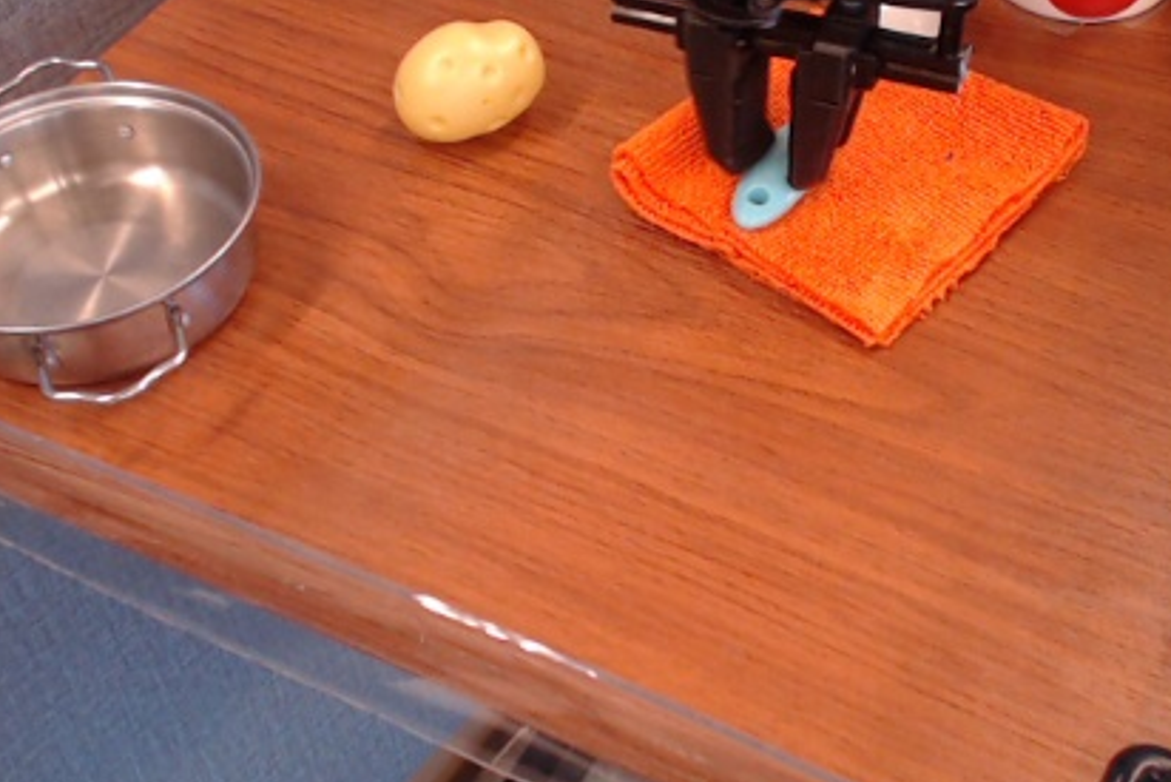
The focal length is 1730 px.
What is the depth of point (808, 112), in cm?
46.9
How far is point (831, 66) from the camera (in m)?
0.46
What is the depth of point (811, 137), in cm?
47.4
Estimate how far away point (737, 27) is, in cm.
46.8
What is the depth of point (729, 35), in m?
0.46
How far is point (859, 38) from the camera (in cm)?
45.4
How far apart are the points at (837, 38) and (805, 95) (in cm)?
1.9
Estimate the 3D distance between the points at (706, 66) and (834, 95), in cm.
3.7
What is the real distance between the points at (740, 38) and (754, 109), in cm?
3.8
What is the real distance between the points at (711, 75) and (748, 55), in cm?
1.6
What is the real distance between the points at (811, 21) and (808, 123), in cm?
2.8
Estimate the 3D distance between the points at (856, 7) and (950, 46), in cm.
2.7
